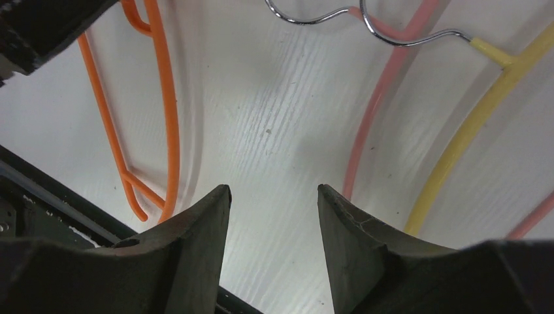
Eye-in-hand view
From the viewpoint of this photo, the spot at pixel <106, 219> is 284 millimeters away.
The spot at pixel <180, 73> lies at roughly 209 millimeters from the camera.
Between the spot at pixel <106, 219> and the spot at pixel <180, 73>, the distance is 177 millimeters.
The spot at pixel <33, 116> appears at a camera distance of 275 millimeters.
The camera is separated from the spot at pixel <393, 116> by 169 millimeters.
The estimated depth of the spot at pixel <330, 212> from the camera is 119 millimeters.
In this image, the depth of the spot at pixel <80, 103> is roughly 251 millimeters.
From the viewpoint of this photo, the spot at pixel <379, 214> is 188 millimeters away.
